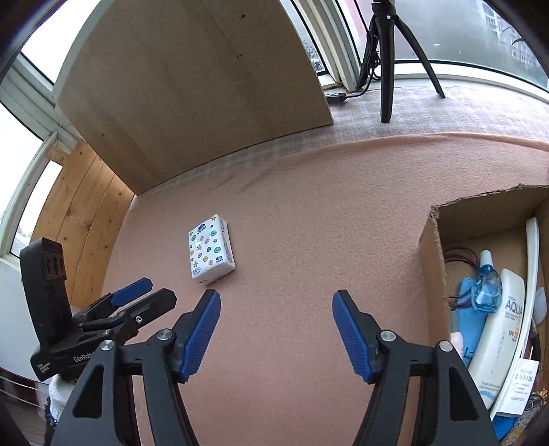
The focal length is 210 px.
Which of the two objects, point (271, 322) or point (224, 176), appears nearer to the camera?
point (271, 322)

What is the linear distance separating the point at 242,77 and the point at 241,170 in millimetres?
149

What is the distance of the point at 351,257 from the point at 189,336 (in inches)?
6.40

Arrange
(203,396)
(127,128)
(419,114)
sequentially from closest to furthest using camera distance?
(203,396), (419,114), (127,128)

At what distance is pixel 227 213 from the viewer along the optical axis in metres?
0.296

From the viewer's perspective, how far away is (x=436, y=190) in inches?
6.83

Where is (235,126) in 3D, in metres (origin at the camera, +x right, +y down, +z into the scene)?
(-0.067, -0.186, 0.313)

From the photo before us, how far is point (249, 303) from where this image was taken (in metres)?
0.223

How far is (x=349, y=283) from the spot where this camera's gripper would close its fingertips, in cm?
8.7

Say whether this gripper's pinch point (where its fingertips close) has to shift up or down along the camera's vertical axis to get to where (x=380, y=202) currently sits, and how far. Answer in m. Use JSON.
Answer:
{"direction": "up", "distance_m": 0.073}

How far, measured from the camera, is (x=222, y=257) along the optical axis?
231mm

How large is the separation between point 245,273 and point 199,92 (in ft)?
0.934

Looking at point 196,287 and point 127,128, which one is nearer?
point 196,287

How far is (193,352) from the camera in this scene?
70mm

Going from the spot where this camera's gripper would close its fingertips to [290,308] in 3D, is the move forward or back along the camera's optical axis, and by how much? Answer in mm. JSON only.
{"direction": "forward", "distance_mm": 71}

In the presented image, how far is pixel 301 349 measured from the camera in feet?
0.586

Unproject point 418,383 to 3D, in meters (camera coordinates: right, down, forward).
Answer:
(0.122, 0.124, 0.116)

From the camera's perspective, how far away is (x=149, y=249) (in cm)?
36.5

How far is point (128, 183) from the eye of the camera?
18.75 inches

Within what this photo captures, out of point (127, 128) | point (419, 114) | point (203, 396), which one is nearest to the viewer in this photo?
point (203, 396)

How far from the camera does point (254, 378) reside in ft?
0.603

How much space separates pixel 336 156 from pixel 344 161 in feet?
0.047

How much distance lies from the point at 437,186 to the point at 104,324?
0.325m

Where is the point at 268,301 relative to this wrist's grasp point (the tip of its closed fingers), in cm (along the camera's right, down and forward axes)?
(-0.9, 2.9, 8.5)

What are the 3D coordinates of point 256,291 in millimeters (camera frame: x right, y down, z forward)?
(-21, 57, 225)

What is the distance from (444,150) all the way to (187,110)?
38.9 cm

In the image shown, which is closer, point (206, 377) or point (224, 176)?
point (206, 377)
